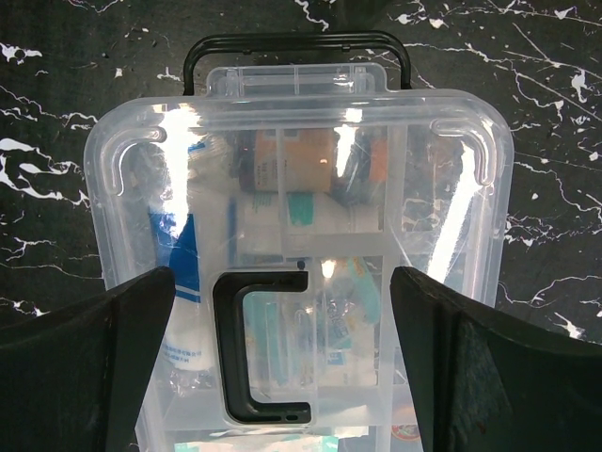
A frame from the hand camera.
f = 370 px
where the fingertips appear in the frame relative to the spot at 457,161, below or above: below
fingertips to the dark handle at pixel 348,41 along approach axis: 17.3 cm
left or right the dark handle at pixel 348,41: right
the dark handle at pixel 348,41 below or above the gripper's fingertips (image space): above
